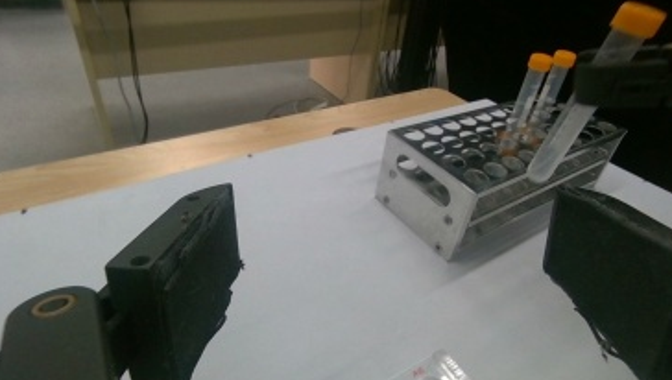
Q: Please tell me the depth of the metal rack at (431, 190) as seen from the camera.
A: about 13.2 inches
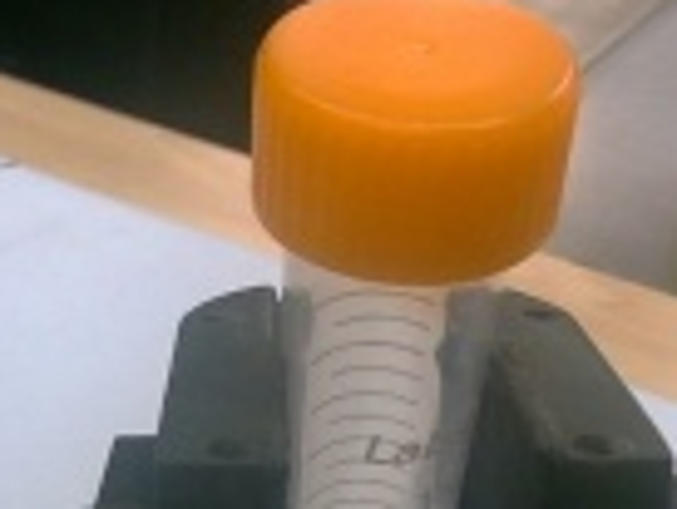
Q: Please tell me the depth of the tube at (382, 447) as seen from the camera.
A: about 2.9 inches
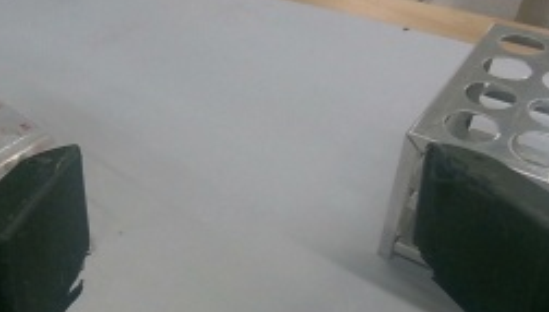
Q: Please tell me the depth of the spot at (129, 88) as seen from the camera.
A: about 13.2 inches
